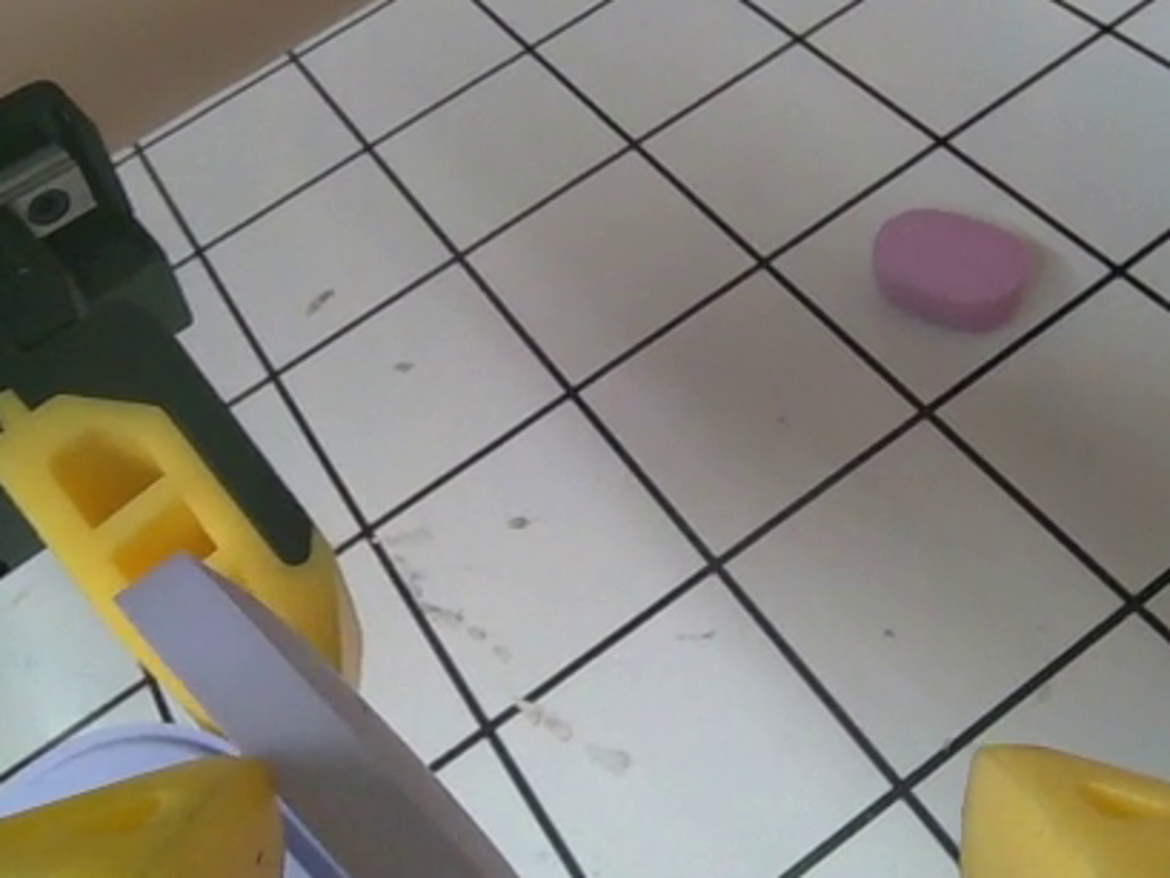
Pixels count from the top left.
(1) The small lilac pebble less wide than 10 cm?
Solution: Yes.
